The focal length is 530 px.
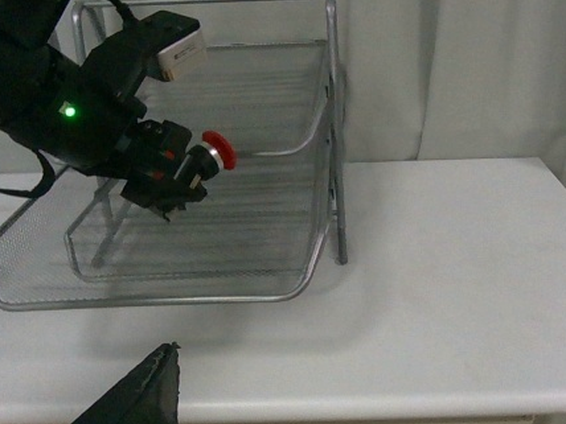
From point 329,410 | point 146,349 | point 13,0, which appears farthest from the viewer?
point 146,349

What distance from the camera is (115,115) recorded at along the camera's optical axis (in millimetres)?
334

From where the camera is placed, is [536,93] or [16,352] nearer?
[16,352]

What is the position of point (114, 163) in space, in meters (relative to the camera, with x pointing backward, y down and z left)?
(-0.352, -0.031, 0.108)

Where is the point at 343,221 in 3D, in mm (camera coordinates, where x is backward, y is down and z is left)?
(-592, 11, -68)

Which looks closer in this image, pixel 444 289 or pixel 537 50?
pixel 444 289

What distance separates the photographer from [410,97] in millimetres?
732

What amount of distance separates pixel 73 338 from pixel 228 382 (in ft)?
0.54

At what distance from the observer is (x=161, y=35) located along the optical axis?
347mm

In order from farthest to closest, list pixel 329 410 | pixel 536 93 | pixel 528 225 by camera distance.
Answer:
1. pixel 536 93
2. pixel 528 225
3. pixel 329 410

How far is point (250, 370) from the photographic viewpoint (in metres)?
0.45

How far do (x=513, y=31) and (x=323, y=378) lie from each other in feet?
1.70

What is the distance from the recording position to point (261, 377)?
1.453ft

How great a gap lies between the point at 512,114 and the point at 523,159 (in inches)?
3.06

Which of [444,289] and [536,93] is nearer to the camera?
[444,289]

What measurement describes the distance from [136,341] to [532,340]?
0.36 meters

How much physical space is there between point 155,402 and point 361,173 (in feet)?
2.25

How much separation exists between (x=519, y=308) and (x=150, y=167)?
0.36 m

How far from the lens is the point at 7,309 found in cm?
40.4

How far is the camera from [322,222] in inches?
17.86

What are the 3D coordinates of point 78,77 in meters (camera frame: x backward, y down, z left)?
(-0.322, -0.079, 0.119)

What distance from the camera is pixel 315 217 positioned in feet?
1.48

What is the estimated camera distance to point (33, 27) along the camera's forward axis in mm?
283
